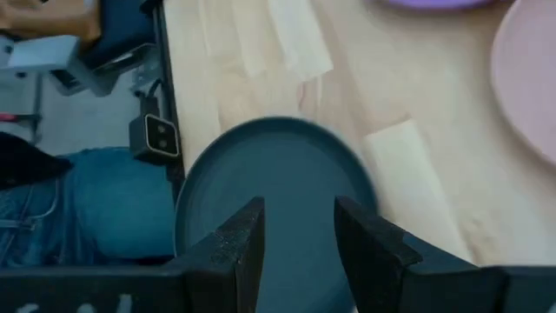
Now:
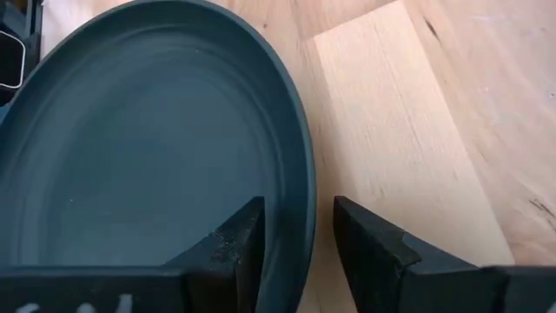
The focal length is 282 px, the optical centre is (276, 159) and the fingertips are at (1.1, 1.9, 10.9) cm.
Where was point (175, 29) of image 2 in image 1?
[279, 129]
